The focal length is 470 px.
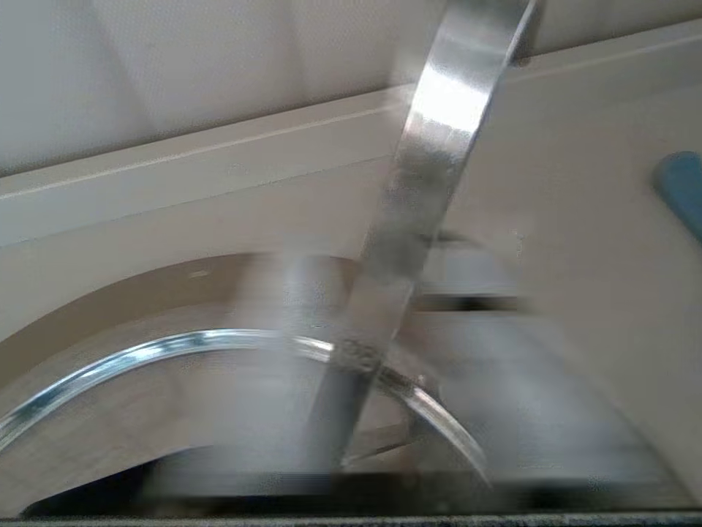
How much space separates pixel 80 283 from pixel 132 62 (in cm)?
10.7

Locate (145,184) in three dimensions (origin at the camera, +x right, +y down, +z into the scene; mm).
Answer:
(-105, -41, 236)

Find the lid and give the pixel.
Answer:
(81, 380)

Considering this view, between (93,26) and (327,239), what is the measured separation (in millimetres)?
140

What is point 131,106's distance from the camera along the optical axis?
23.0cm

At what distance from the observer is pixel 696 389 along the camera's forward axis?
17.9 centimetres

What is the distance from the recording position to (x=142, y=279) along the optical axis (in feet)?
0.69

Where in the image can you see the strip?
[425,183]

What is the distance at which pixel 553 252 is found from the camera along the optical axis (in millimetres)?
218

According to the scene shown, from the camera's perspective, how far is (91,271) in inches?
8.75

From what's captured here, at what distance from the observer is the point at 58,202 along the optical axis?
231mm

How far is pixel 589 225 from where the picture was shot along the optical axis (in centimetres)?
22.5

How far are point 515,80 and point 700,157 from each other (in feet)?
0.33

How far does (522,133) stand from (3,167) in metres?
0.28

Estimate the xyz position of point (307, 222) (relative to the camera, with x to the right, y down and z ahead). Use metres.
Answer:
(-0.022, -0.020, 0.234)

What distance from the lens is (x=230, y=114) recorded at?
0.25m
